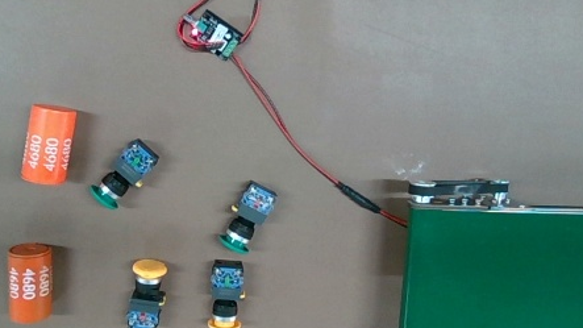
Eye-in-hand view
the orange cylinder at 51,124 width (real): 0.045 meters
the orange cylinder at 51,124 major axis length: 0.084 meters
